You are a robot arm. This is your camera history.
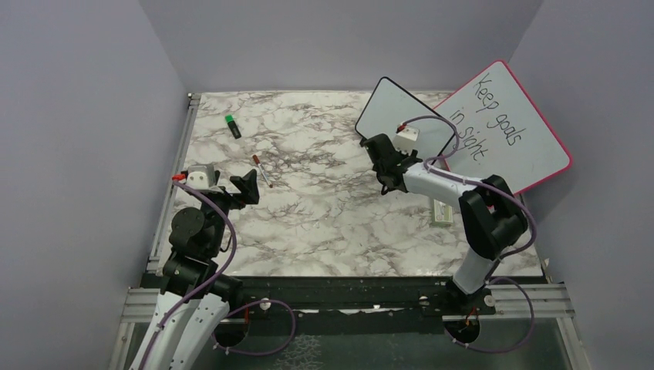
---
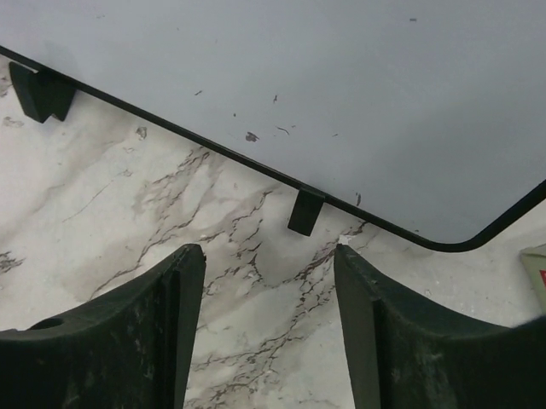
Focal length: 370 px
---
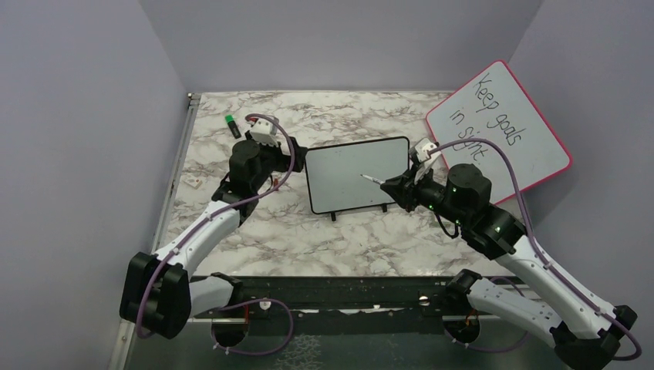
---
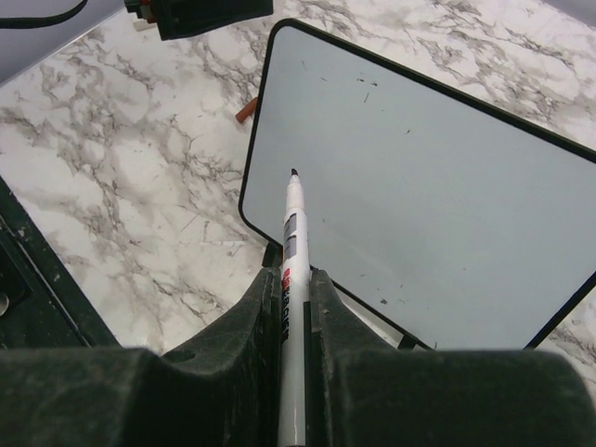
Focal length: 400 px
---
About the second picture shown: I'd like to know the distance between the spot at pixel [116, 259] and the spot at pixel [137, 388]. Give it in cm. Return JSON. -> {"value_cm": 14.5}
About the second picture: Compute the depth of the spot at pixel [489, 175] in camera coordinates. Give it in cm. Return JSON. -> {"value_cm": 13.5}
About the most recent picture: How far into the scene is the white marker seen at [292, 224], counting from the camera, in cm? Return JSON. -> {"value_cm": 16.4}
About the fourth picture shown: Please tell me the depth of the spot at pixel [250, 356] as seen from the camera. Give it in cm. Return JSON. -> {"value_cm": 7.5}
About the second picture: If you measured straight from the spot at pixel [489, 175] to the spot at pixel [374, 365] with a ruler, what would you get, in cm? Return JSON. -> {"value_cm": 9.1}
